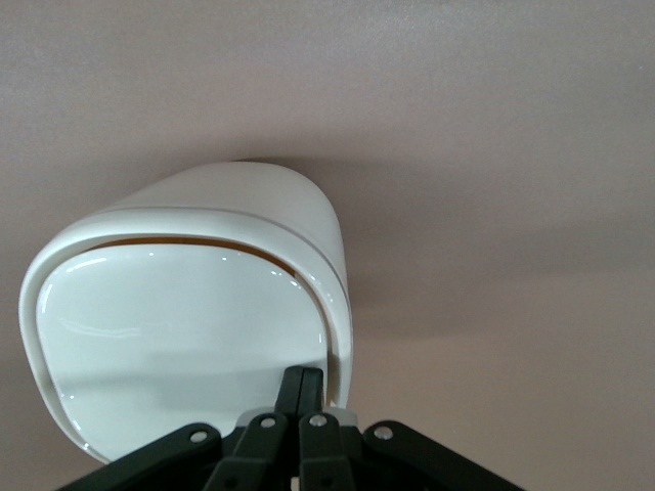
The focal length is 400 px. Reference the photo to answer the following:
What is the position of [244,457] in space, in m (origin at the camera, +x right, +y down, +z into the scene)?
(-0.020, 0.048, 0.088)

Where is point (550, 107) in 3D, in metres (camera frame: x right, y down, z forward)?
(0.131, -0.083, 0.236)

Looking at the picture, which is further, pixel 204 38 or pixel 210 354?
pixel 204 38

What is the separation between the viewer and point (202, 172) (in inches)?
8.52

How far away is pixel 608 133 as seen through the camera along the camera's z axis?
240mm

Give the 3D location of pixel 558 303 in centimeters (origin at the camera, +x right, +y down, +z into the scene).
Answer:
(16.6, 4.2, 28.7)

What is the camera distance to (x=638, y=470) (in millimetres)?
350

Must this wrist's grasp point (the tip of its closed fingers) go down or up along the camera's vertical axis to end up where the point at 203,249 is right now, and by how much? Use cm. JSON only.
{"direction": "up", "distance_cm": 5.2}

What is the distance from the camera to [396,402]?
1.077 ft

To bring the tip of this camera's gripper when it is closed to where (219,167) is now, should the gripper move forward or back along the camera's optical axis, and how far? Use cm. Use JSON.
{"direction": "forward", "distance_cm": 7.6}

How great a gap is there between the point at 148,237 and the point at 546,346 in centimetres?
29.6

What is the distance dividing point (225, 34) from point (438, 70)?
12.5cm

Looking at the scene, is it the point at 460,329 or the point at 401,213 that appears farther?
the point at 460,329

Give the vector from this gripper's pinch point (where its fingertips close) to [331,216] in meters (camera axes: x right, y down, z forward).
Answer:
(0.009, -0.071, 0.079)

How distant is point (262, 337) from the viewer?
0.14 meters

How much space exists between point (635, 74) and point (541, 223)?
9.9 centimetres

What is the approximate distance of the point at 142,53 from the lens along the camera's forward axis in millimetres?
230

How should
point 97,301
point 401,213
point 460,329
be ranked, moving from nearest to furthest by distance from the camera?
point 97,301 → point 401,213 → point 460,329

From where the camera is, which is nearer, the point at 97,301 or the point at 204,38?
the point at 97,301

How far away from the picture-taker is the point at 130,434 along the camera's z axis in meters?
0.16

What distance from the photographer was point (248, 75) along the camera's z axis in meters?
0.23

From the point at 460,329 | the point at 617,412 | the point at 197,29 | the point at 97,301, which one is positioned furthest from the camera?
the point at 617,412

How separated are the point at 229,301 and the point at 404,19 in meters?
0.19

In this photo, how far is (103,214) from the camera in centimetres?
13.1

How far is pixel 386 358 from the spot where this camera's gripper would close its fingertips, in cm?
16.9

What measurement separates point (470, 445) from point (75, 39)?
1.376 feet

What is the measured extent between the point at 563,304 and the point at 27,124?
385 mm
